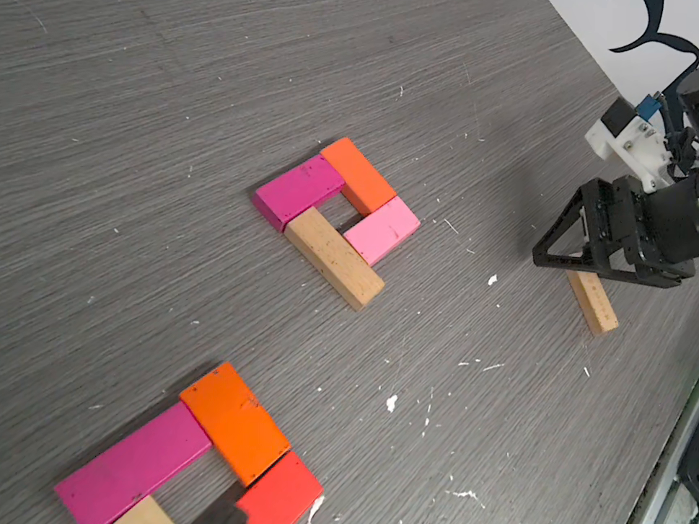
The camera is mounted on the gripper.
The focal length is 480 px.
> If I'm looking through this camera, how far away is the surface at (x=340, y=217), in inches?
15.3 inches.
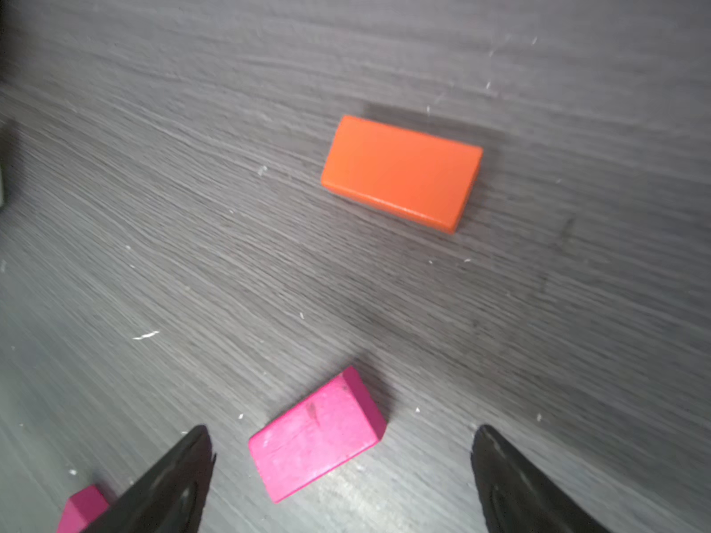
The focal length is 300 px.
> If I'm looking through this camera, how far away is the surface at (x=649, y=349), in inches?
4.0 inches.
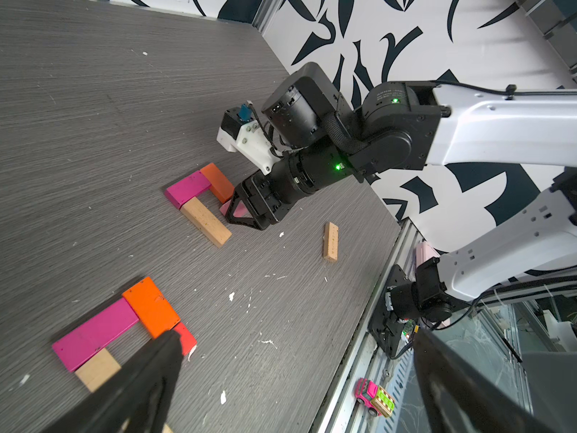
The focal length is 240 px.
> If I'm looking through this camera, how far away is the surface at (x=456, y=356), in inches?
3.1 inches.
